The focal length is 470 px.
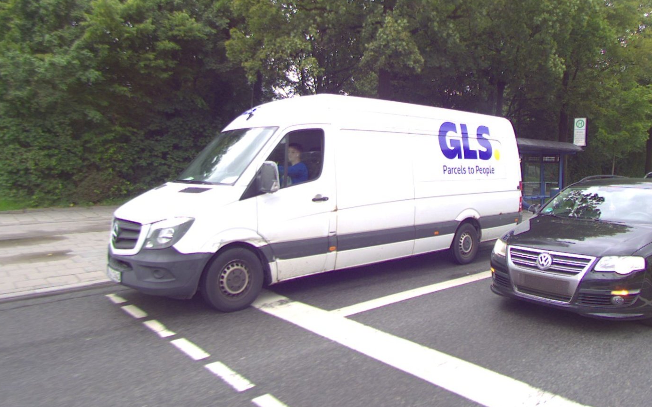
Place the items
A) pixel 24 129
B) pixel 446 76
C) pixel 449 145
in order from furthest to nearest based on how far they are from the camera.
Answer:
pixel 446 76 → pixel 24 129 → pixel 449 145

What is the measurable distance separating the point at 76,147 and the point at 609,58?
21.4 metres

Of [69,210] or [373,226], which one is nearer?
[373,226]

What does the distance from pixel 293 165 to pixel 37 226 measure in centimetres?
811

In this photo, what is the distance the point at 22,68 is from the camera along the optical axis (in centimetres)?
1252

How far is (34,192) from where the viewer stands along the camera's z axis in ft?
46.3

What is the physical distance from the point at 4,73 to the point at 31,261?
7.25 meters

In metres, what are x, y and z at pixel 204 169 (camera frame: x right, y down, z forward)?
(-1.71, -0.47, 6.70)

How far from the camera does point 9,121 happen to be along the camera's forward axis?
44.4ft

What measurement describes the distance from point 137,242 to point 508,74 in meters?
15.6

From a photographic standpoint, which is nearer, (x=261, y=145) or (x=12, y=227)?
(x=261, y=145)

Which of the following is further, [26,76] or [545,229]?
[26,76]

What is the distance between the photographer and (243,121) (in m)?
6.49

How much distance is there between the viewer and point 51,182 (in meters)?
14.0

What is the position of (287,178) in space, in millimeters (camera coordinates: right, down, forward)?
(-488, -316, 6161)

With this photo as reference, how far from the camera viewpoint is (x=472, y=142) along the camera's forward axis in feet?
26.0

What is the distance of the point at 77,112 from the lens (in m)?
13.8

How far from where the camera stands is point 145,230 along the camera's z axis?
17.1ft

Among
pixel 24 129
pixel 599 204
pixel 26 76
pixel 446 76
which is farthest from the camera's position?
pixel 446 76

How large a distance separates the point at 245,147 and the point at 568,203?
15.3 feet

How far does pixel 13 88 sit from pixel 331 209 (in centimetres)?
1094

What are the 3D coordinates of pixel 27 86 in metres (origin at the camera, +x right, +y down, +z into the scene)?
(-7.87, -2.97, 12.62)

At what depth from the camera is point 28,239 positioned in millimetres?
9565
